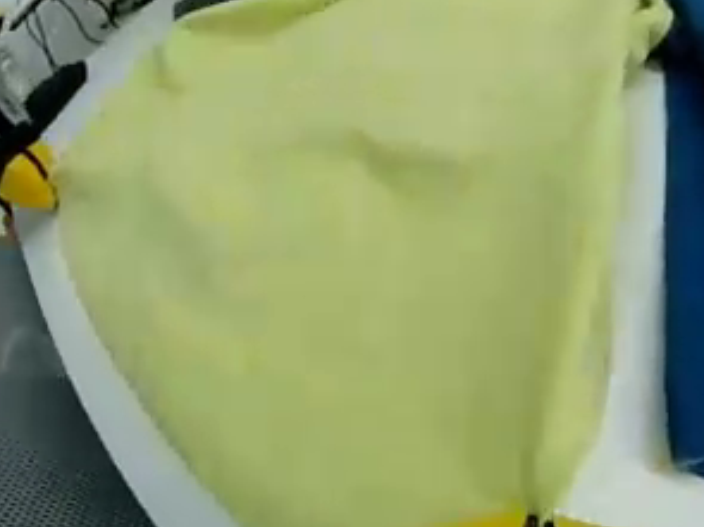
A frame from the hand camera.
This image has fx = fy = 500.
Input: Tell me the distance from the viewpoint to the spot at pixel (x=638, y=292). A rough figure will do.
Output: 0.13 m
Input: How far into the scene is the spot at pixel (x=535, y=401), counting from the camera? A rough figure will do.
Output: 0.13 m
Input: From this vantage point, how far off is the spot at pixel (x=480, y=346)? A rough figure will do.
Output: 0.14 m
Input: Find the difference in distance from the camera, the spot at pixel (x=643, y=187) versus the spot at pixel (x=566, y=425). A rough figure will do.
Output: 0.03 m
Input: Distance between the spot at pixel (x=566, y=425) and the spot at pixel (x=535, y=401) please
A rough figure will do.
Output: 0.01 m
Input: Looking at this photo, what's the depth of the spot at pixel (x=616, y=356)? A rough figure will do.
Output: 0.12 m
